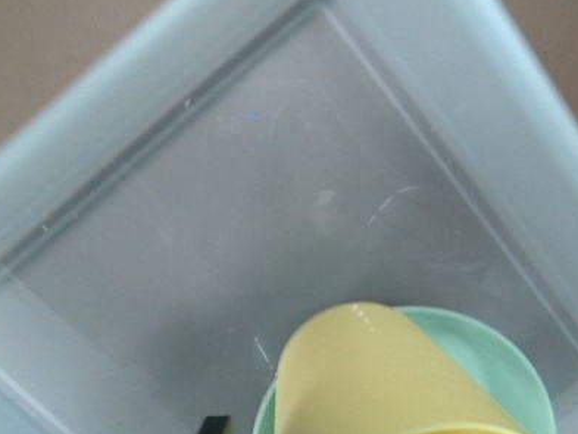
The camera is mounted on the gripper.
Input: Need depth of pixel (93, 0) from the camera. (Unit: centimetres) Answer in a sentence.
Output: In camera coordinates, pixel (93, 0) has a depth of 22.5 cm.
Input: is there a yellow cup here
Output: yes
Input: the depth at the mint-green bowl at (512, 375)? (Unit: centimetres) Answer in a sentence.
Output: The distance from the camera to the mint-green bowl at (512, 375) is 24.5 cm.
Input: If I'm looking through this camera, how far away is pixel (361, 144)? (Unit: centimetres) Answer in a sentence.
Output: The range from the camera to pixel (361, 144) is 24.2 cm.
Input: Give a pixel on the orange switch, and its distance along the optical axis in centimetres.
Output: I can't spot any orange switch.
